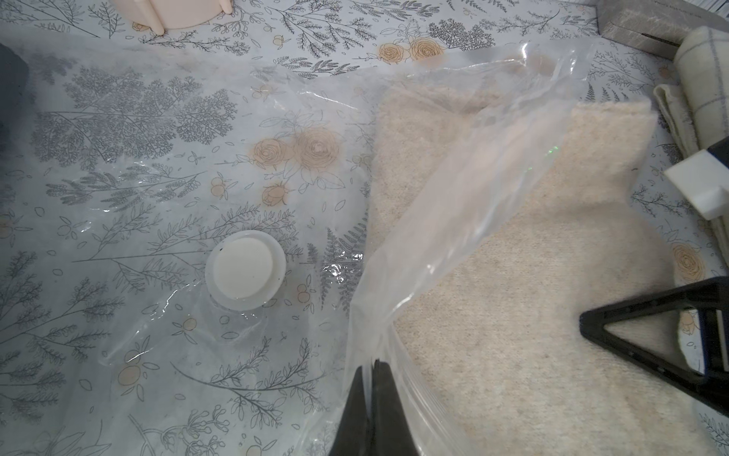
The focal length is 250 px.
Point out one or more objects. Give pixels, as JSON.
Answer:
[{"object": "clear plastic vacuum bag", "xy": [446, 238]}]

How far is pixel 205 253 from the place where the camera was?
19.8 cm

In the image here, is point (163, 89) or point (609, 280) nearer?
point (609, 280)

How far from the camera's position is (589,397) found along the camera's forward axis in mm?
164

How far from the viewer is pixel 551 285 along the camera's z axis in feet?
0.60

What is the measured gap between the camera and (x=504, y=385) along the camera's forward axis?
16.3 centimetres

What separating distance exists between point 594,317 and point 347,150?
221mm

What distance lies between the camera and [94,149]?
212 millimetres

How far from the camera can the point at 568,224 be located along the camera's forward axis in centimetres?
19.8

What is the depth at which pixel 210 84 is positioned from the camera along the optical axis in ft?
0.80

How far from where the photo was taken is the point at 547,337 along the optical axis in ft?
0.57

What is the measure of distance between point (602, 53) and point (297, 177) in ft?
1.35

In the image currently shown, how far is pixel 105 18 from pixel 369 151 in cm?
28.7

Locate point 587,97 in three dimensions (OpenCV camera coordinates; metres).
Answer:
(0.256, -0.145, 0.301)

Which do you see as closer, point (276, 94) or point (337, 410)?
point (337, 410)

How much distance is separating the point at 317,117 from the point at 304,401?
223 mm

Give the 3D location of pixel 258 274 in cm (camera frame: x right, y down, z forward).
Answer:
(-8.5, 3.3, 19.8)

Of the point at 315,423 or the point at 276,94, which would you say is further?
the point at 276,94
